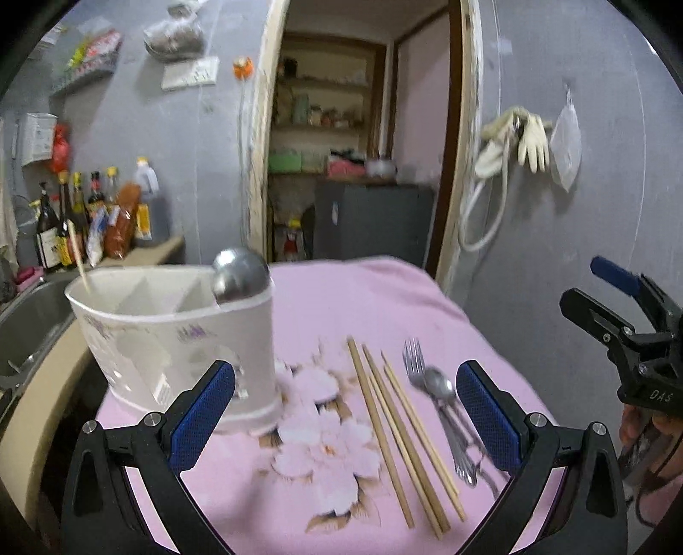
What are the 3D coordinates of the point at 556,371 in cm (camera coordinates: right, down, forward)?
(66.7, 25.9, 58.3)

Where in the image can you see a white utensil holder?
(179, 337)

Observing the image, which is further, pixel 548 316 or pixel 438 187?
pixel 438 187

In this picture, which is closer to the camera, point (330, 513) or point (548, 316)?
point (330, 513)

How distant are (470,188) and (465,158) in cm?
11.9

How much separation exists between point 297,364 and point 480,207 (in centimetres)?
91.7

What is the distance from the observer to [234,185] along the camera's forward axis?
665mm

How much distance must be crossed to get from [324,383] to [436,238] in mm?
916

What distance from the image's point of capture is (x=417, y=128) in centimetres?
134.5

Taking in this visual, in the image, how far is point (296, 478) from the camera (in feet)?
0.52

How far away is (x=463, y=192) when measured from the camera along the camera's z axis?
84.0 cm

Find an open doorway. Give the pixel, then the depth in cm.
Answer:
(354, 141), 187.7 cm

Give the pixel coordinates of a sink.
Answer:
[30,316]

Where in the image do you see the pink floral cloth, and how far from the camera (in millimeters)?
(333,448), 189 millimeters

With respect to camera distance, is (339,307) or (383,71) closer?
(339,307)

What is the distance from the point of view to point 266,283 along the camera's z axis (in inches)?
6.73

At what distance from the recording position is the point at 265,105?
586 millimetres

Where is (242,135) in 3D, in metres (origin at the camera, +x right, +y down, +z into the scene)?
(-0.281, -0.427, 0.607)

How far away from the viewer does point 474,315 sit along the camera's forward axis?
0.99 metres

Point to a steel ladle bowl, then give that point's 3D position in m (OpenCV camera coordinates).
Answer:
(241,276), at (-0.063, -0.008, 0.156)

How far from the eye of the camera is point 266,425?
7.95 inches

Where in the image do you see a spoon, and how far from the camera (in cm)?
(440, 384), 24.8 cm

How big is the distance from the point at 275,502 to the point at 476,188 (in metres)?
0.91
